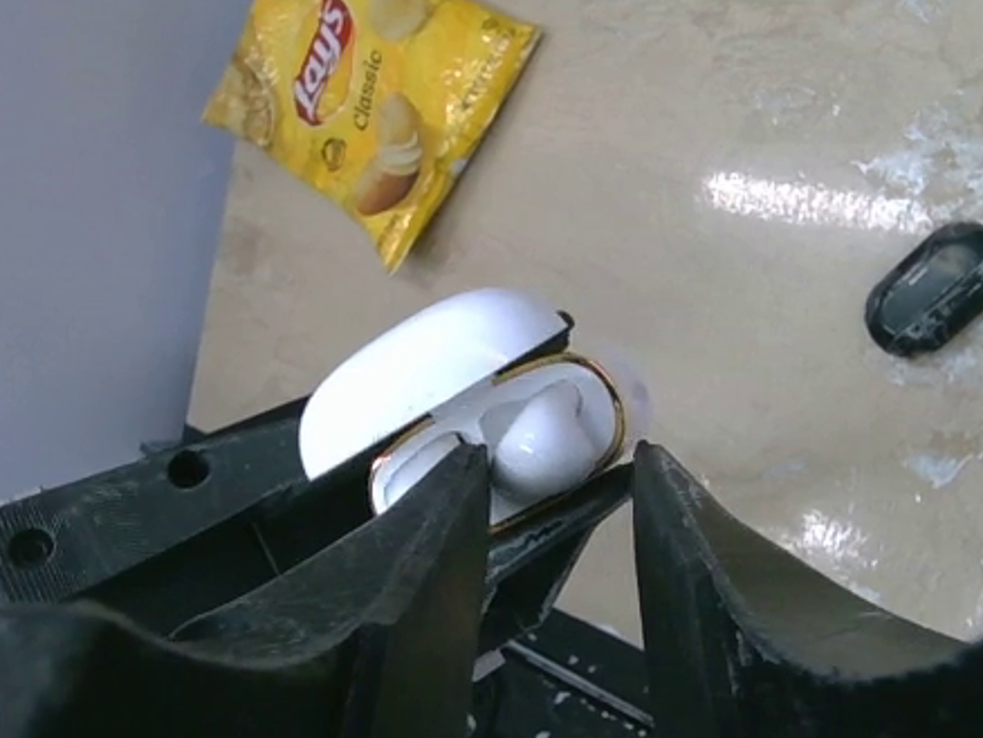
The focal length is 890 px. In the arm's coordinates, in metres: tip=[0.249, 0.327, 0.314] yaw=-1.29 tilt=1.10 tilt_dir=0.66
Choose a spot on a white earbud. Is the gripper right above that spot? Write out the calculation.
White earbud: at (546, 454)
Going straight down, the gripper lands at: (555, 462)
Error right in the picture: about 0.000 m
Error up in the picture: about 0.001 m
Picture right, in the arm's axes = (cos(yaw), sin(yaw)) = (cos(-1.29), sin(-1.29)) = (0.277, -0.961)
Picture up, in the arm's axes = (-sin(yaw), cos(yaw)) = (0.961, 0.277)
Move = error right * picture right + error up * picture up = 0.000 * (0.277, -0.961) + 0.001 * (0.961, 0.277) = (0.001, 0.000) m
New position = tip + move = (0.249, 0.327) + (0.001, 0.000) = (0.250, 0.327) m
Length of the move = sqrt(0.001^2 + 0.000^2) = 0.001 m
Lined up (within 0.02 m)? 0.001 < 0.02, so yes
